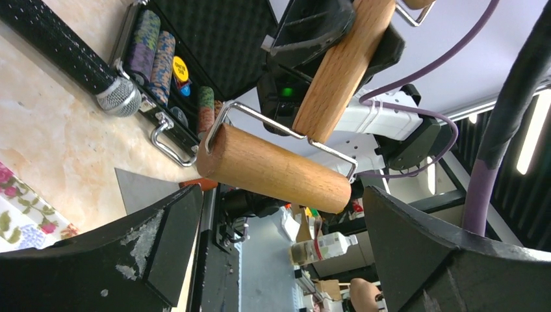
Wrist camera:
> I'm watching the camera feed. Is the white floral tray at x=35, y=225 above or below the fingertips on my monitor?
Below.
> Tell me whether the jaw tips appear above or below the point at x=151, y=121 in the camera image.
Below.
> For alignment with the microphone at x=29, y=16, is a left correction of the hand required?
Yes.
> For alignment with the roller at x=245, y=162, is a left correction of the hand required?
Yes.
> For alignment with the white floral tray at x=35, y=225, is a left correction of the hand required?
Yes.
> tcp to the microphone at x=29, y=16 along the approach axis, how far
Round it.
20 centimeters.
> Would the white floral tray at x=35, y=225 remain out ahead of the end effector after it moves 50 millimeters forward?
No.
